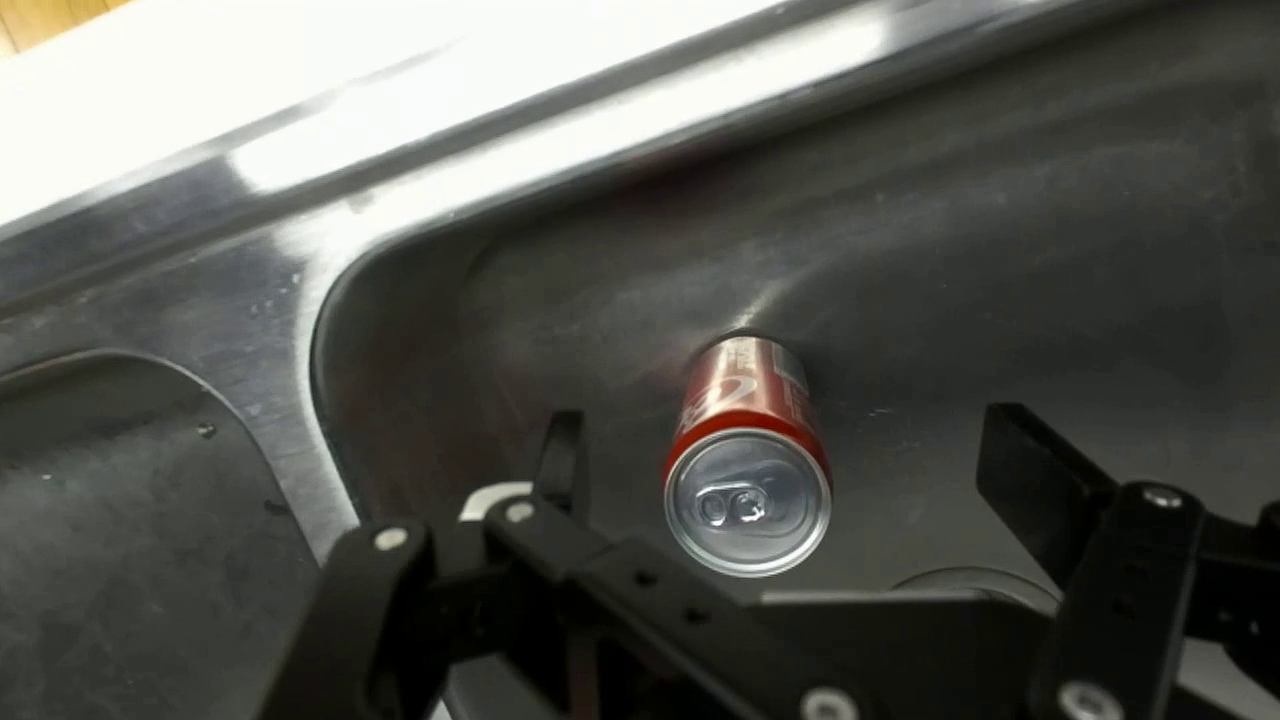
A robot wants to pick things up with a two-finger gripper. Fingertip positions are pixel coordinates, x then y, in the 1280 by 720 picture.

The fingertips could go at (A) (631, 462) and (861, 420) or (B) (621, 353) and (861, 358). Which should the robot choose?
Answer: A

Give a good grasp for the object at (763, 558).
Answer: [[641, 461], [855, 464]]

